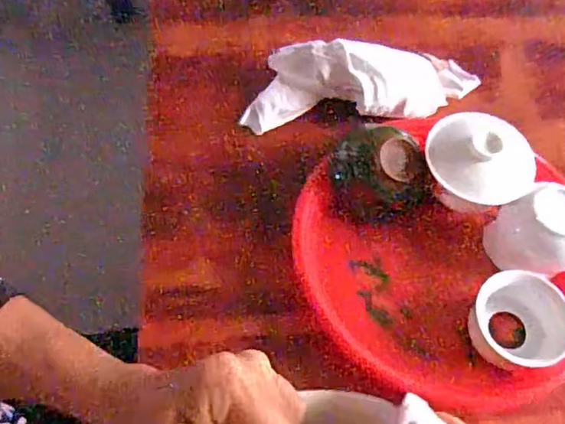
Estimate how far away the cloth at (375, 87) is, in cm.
55.4
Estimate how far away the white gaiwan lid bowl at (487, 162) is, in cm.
46.3
